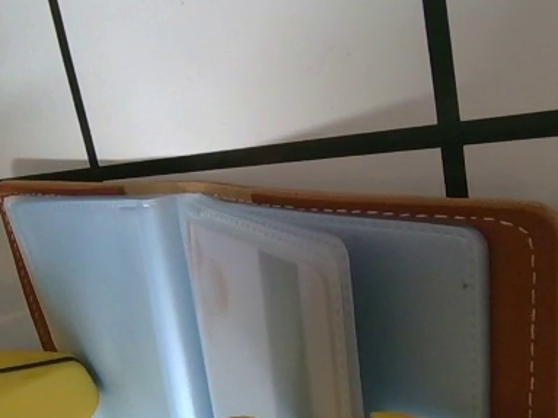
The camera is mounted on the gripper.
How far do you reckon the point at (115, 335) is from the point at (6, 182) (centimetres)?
Around 6.5 cm, point to point.
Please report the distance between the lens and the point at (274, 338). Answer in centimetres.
That's 10.9 cm.
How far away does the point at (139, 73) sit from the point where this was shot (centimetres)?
Estimated at 13.7 cm.
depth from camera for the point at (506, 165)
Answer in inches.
The camera is 3.6 in from the point at (506, 165).
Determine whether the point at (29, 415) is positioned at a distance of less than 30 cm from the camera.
Yes
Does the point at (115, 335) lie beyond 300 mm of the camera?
No
